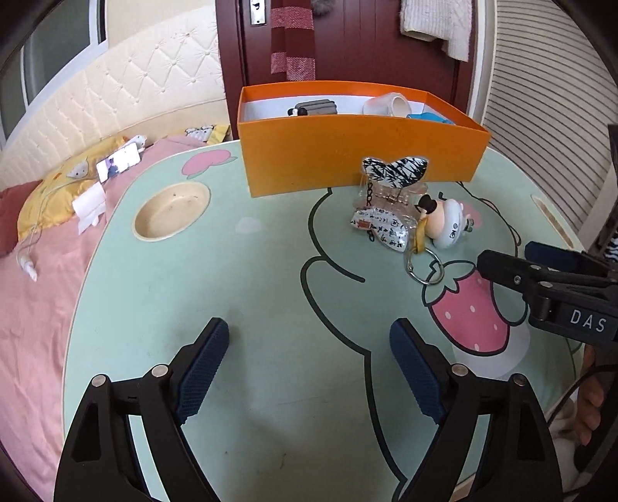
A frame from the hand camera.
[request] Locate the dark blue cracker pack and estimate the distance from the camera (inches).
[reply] Can't see any dark blue cracker pack.
[request] how far the surface at (321, 365) from the surface at (359, 187)
[reply] 5.8 inches.
[request] How much distance separates the camera from the surface at (227, 318)?
[reply] 4.9 inches.
